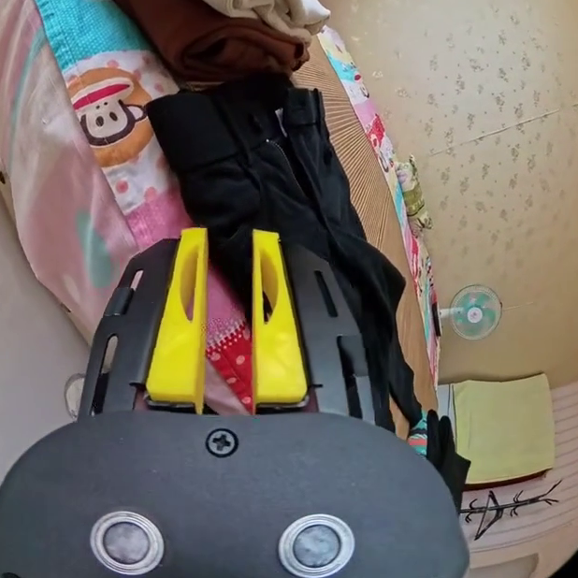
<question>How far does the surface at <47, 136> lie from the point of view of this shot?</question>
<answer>about 10.0cm</answer>
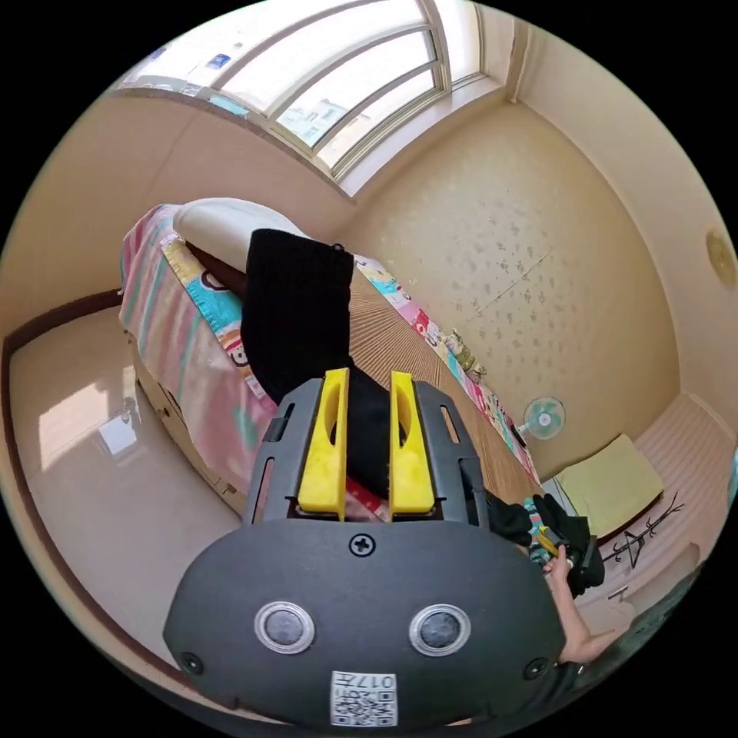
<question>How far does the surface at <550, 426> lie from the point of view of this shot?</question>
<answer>about 127.2cm</answer>
